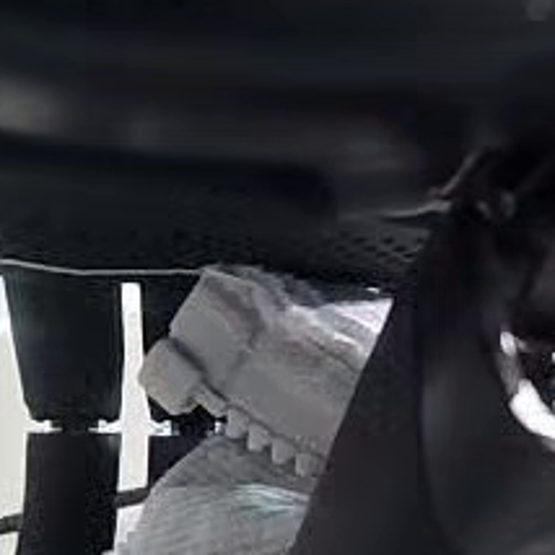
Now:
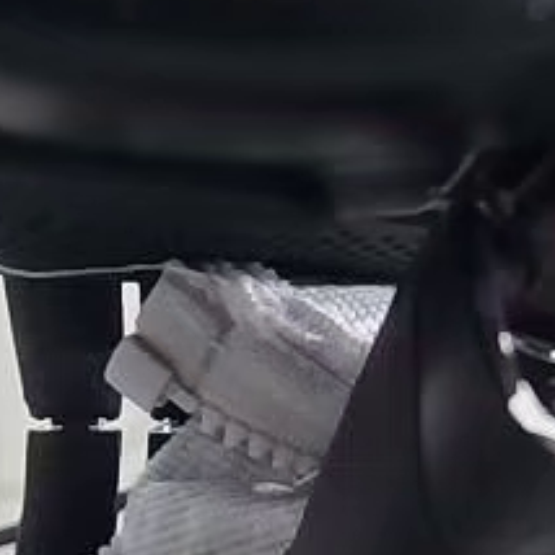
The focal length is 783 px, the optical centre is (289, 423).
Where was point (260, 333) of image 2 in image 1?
moved
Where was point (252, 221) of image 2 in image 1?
on the gripper
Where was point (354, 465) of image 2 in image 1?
on the gripper
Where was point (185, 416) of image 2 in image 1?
on the gripper
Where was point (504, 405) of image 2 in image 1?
on the gripper
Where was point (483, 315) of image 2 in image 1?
on the gripper
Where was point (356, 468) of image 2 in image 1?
on the gripper
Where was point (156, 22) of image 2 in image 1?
on the gripper
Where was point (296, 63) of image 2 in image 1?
on the gripper
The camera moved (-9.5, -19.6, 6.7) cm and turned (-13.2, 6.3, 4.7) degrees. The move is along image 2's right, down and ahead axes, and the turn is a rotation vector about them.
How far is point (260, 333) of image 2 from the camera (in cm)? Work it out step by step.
In image 1: it moved, so can't triangulate
Depth by eye ≈ 8.6 cm
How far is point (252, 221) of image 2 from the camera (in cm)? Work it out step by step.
In image 1: it moves with the camera, so can't triangulate
Depth by eye ≈ 7.4 cm
